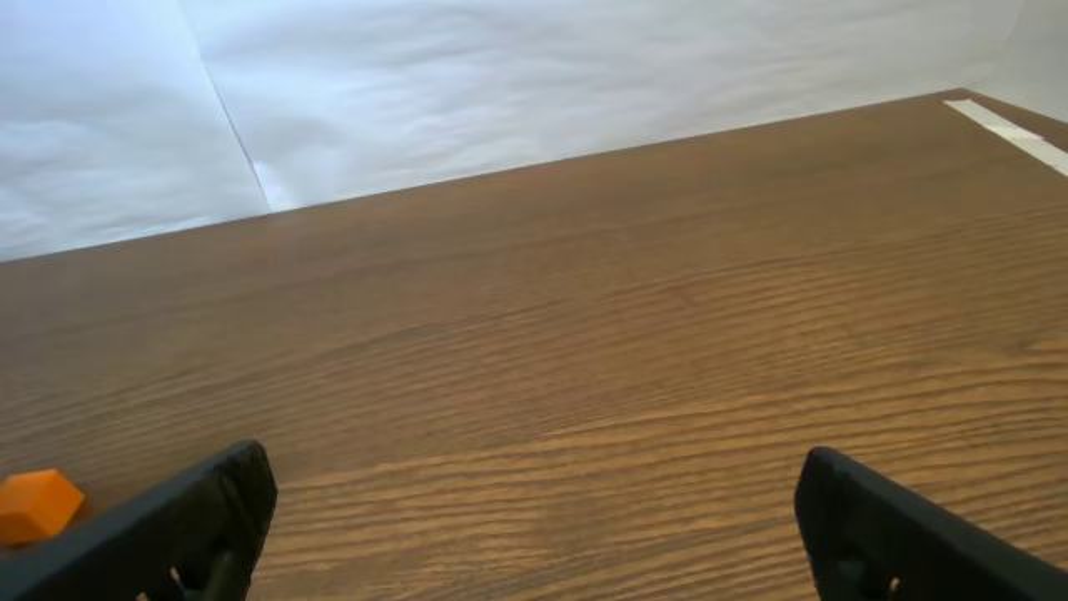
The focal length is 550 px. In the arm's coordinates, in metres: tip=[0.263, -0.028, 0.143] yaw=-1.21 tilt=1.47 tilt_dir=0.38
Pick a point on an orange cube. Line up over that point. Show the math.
Orange cube: pixel (35, 505)
Where the gripper would land: below the picture
Gap right in the picture: about -0.289 m
Gap up in the picture: about 0.109 m
Picture right, in the arm's axes = (cos(yaw), sin(yaw)) = (cos(-1.21), sin(-1.21)) = (0.353, -0.936)
Picture up, in the arm's axes = (-sin(yaw), cos(yaw)) = (0.936, 0.353)
Move = gap right * picture right + gap up * picture up = -0.289 * (0.353, -0.936) + 0.109 * (0.936, 0.353) = (0.000, 0.309) m
Target = tip + move = (0.263, -0.028) + (0.000, 0.309) = (0.263, 0.281) m
Length of the move = sqrt(0.000^2 + 0.309^2) = 0.309 m
Already lined up (within 0.02 m)? 0.309 >= 0.02, so no
